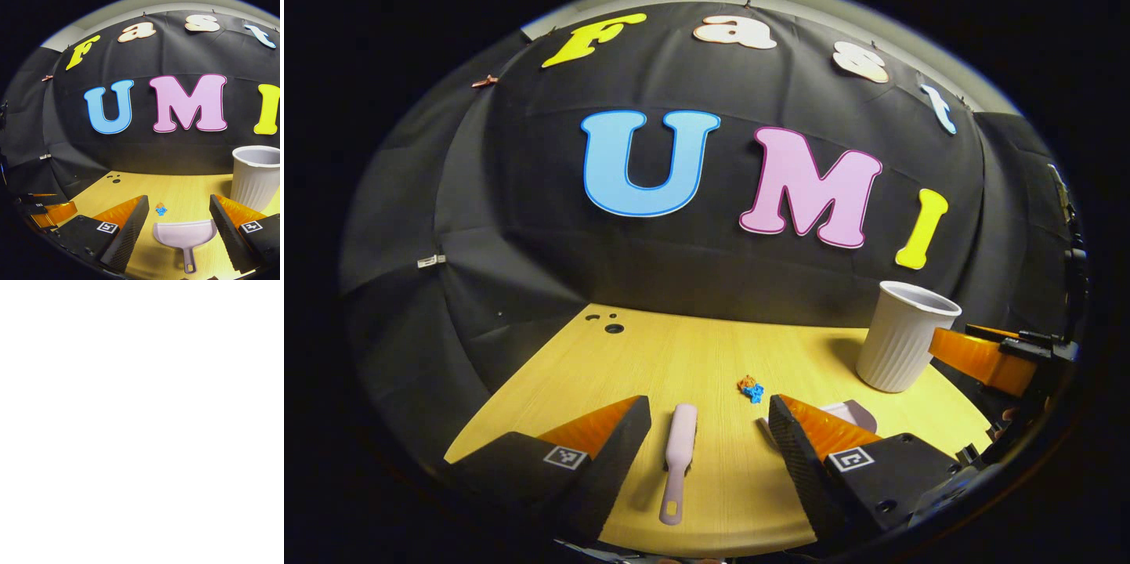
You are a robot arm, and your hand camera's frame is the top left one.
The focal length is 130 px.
**Question:** How far does the spot at (274, 199) lie from the point of view of this shot? Measure in mm. Reply in plain English.
**Answer:** Seen from the camera, the spot at (274, 199) lies at a depth of 235 mm.

**Question:** How far back from the lens is the pale dustpan located at (185, 235)? Measure in mm. Reply in plain English.
**Answer:** The pale dustpan located at (185, 235) appears at a camera distance of 262 mm.

**Question:** From where this photo was taken, how far away is the ribbed white bin located at (259, 177)? Measure in mm. Reply in plain English.
**Answer:** In this image, the depth of the ribbed white bin located at (259, 177) is roughly 215 mm.

**Question:** how far away is the spot at (188, 152) from the camera in this shot
Measure in mm. Reply in plain English.
**Answer:** The z-distance from the camera to the spot at (188, 152) is 605 mm.

**Question:** Report the point-to-point distance between the ribbed white bin located at (259, 177) and the pale dustpan located at (185, 235). Measure in mm. Reply in plain English.
**Answer:** Measured in 3D, the distance from the ribbed white bin located at (259, 177) to the pale dustpan located at (185, 235) is 314 mm.

**Question:** I need the actual distance from the spot at (249, 203) to the spot at (79, 163), not the on-screen one. Measure in mm. Reply in plain English.
**Answer:** The spot at (249, 203) and the spot at (79, 163) are 963 mm apart.

**Question:** Work out how far the spot at (213, 66) is from the camera's viewpoint. Measure in mm. Reply in plain English.
**Answer:** Seen from the camera, the spot at (213, 66) lies at a depth of 441 mm.

